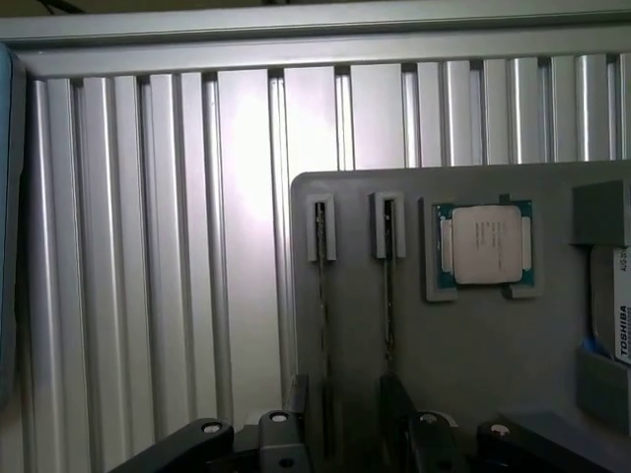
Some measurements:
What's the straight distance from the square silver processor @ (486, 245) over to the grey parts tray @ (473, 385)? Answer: 83 millimetres
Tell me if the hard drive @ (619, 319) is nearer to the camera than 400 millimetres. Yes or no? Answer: yes
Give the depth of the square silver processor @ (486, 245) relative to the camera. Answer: 209 millimetres
